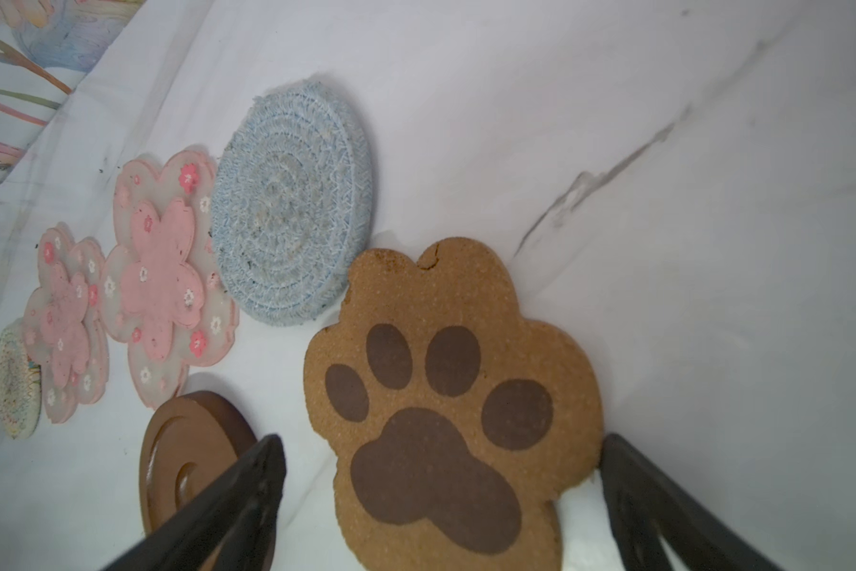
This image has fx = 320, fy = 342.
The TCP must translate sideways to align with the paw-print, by 7 mm to the right.
